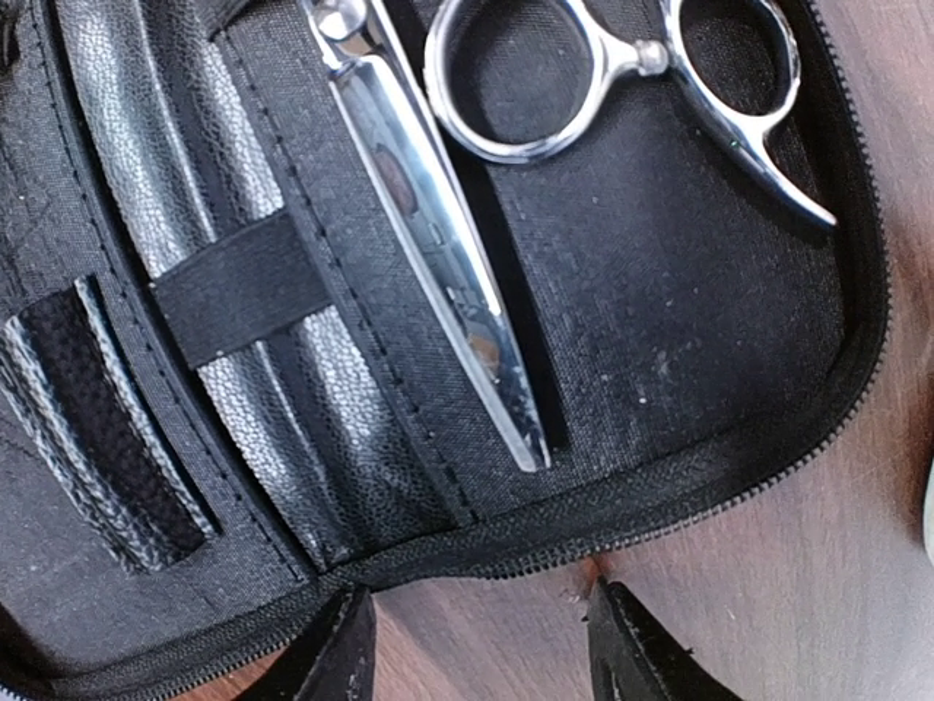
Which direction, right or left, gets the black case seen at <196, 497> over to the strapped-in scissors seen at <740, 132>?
right

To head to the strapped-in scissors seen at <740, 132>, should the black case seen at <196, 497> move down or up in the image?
up

